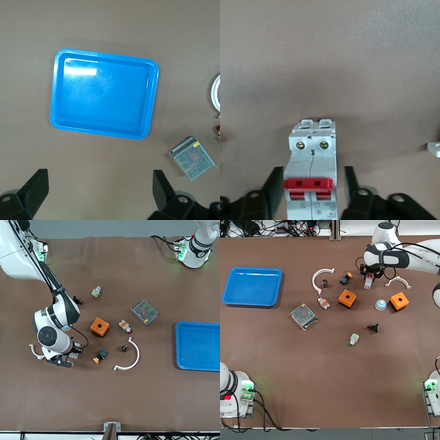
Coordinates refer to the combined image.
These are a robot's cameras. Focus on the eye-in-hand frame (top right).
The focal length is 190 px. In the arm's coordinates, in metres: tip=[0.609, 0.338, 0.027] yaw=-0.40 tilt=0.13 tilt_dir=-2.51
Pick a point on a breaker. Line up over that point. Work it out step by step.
Breaker: at (312, 169)
Going straight down, the gripper lands at: (313, 175)
Offset right in the image ≈ 0.003 m
Offset up in the image ≈ 0.023 m
Image right, in the arm's axes = (cos(yaw), sin(yaw)) = (cos(-0.40), sin(-0.40)) = (0.921, -0.389)
Image up, in the arm's axes = (-sin(yaw), cos(yaw)) = (0.389, 0.921)
Move = offset right * image right + offset up * image up = 0.003 * (0.921, -0.389) + 0.023 * (0.389, 0.921) = (0.012, 0.020) m
Target = tip + move = (0.609, 0.338) + (0.012, 0.020) = (0.621, 0.358) m
Distance to move = sqrt(0.012^2 + 0.020^2) = 0.023 m
Already lined up (within 0.02 m)? 0.023 >= 0.02, so no
